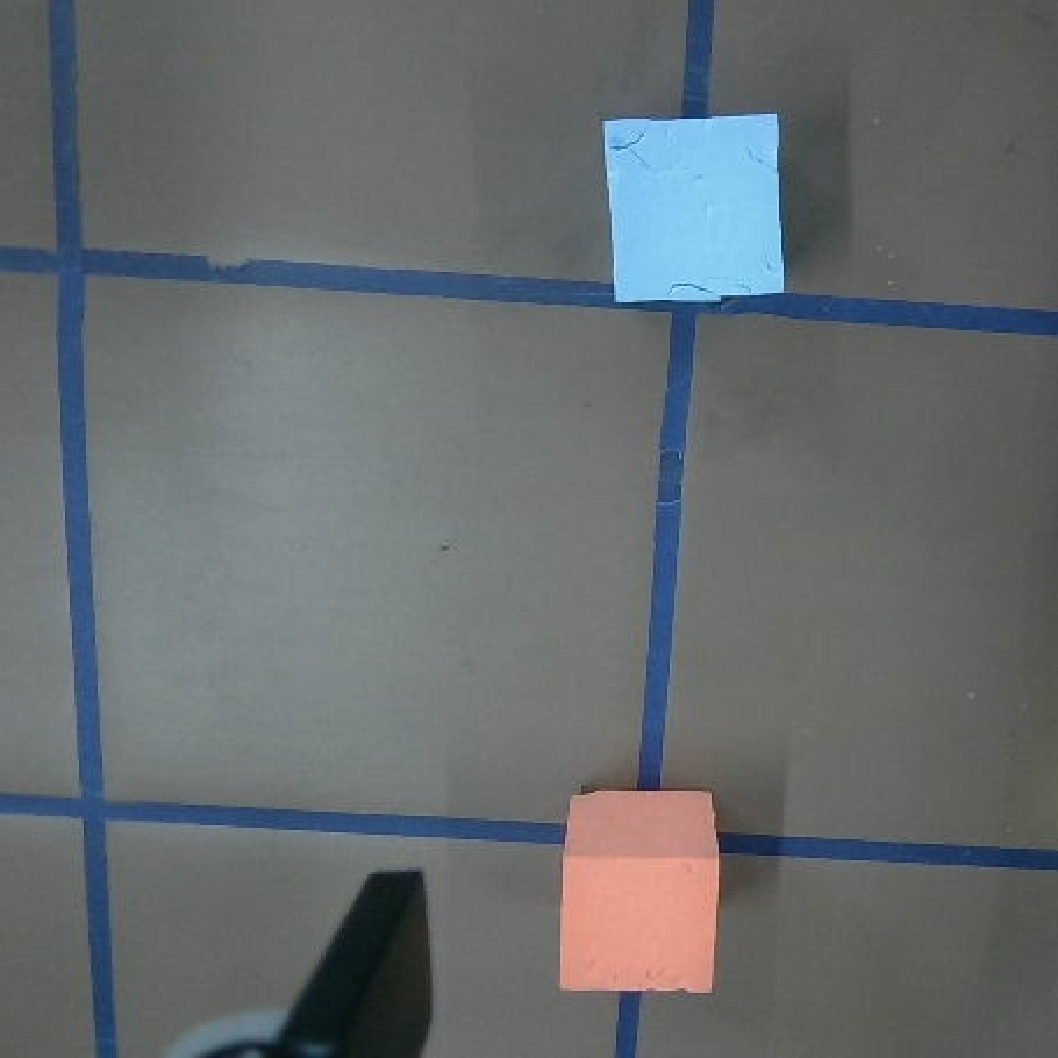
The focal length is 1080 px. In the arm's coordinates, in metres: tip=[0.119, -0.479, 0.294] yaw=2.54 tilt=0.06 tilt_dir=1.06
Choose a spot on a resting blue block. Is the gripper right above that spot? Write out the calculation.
Resting blue block: at (694, 184)
Where the gripper would land: (696, 528)
Gap right in the image ~ 0.000 m
Gap up in the image ~ 0.133 m
Image right, in the arm's axes = (cos(yaw), sin(yaw)) = (cos(2.54), sin(2.54)) = (-0.824, 0.566)
Image up, in the arm's axes = (-sin(yaw), cos(yaw)) = (-0.566, -0.824)
Move = gap right * image right + gap up * image up = 0.000 * (-0.824, 0.566) + 0.133 * (-0.566, -0.824) = (-0.075, -0.110) m
New position = tip + move = (0.119, -0.479) + (-0.075, -0.110) = (0.044, -0.589) m
Distance to move = sqrt((-0.075)**2 + (-0.110)**2) = 0.133 m
Lined up (within 0.02 m)? 0.133 >= 0.02, so no
